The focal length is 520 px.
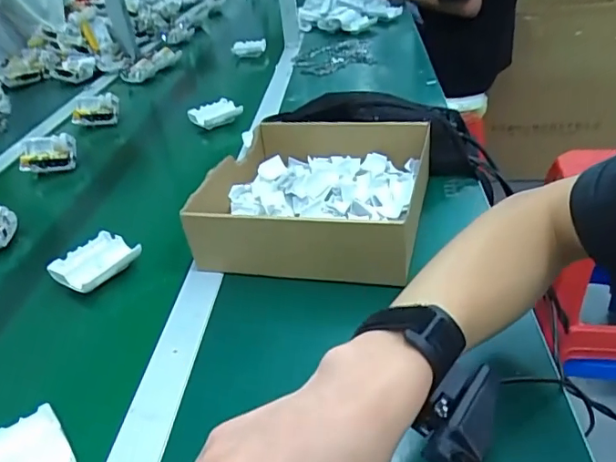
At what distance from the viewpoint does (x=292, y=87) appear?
1041 millimetres

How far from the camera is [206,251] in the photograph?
0.529 meters

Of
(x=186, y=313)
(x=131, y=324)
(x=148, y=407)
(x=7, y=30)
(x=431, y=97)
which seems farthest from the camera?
(x=7, y=30)

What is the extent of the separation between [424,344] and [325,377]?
2.19 inches

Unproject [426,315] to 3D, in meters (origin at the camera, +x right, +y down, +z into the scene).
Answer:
(0.066, 0.048, 0.289)

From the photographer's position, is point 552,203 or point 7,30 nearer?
point 552,203

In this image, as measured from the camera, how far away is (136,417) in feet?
1.314

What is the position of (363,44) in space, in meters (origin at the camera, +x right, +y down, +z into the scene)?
(0.125, -0.419, 1.210)

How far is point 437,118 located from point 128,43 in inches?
38.96

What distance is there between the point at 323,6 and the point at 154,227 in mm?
843

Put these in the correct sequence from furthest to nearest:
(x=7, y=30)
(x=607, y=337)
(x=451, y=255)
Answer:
(x=7, y=30) > (x=607, y=337) > (x=451, y=255)

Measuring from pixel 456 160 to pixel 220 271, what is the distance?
0.330 meters

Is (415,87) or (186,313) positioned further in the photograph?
(415,87)

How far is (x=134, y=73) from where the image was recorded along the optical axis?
1.162 meters

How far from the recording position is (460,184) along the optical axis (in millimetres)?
647

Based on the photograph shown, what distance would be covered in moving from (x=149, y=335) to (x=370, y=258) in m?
0.272

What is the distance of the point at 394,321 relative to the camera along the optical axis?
0.288 meters

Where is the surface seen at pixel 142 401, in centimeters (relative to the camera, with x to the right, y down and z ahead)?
(-13.4, 13.8, 41.4)

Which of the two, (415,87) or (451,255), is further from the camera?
(415,87)

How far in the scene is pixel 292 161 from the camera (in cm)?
68.9

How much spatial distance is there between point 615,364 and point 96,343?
104.0 centimetres

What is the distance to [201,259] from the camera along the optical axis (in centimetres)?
53.8

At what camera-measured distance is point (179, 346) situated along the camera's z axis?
0.461 metres
